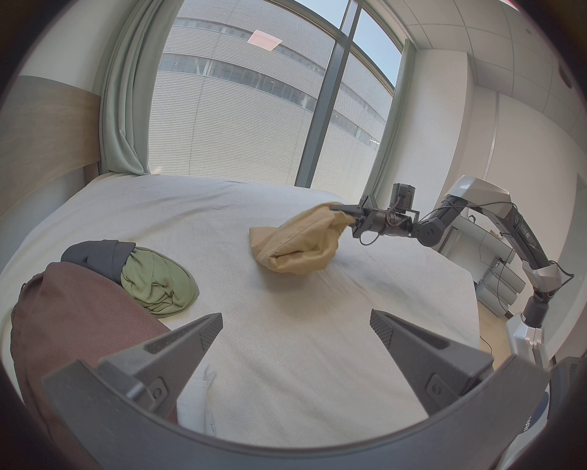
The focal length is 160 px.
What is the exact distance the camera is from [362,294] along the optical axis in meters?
0.332

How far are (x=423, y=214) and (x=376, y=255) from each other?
1.617m

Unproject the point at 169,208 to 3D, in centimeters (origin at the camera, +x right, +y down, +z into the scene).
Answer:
(-39.6, -8.6, 42.4)

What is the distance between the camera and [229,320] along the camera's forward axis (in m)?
0.208

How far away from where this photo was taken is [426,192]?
4.815 feet

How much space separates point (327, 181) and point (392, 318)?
1.721 metres

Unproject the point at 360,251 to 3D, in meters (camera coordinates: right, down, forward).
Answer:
(0.233, 0.055, 0.525)

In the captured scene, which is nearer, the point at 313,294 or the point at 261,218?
the point at 313,294

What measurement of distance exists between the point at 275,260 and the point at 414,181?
2.068m

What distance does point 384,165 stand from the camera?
1.696 m

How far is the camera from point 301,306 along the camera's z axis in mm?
270

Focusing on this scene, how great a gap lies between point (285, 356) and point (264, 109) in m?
1.436

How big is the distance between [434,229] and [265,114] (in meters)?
1.323

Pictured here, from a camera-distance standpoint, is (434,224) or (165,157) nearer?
(434,224)

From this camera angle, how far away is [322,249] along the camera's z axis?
0.282 m

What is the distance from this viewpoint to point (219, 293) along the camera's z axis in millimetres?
243

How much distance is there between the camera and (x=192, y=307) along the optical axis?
0.204 metres

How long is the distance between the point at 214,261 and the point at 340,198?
4.596ft

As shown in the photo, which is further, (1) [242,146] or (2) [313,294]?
(1) [242,146]

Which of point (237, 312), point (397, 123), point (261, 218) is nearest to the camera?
point (237, 312)

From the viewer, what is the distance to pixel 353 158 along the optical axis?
1648 mm

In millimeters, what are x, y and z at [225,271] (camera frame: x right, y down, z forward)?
(-133, 70, 290)

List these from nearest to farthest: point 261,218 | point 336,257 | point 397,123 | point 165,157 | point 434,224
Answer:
point 434,224 → point 336,257 → point 261,218 → point 165,157 → point 397,123
